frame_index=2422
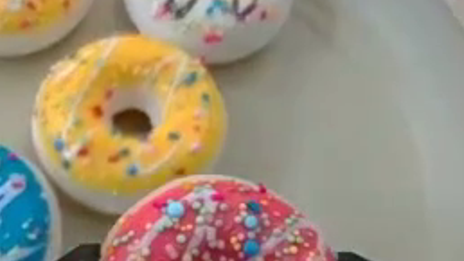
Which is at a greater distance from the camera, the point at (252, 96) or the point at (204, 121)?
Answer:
The point at (252, 96)
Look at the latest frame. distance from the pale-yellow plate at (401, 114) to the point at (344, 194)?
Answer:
1.2 inches
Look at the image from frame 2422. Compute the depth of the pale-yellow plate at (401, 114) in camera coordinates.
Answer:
6.8 inches
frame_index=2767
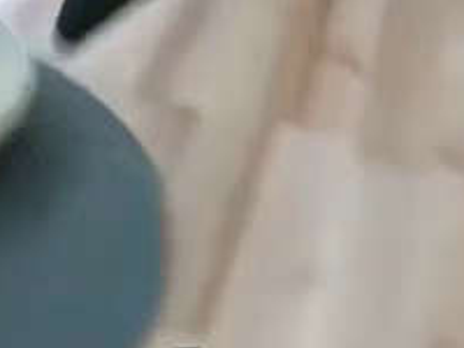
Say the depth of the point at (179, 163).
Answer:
15.4 inches
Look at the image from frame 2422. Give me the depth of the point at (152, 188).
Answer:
5.4 inches
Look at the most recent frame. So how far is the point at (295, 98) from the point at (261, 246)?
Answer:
5.0 inches
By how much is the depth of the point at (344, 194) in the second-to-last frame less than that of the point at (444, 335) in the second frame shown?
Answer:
5.5 inches
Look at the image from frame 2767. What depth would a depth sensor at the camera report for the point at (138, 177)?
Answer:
15.0 inches
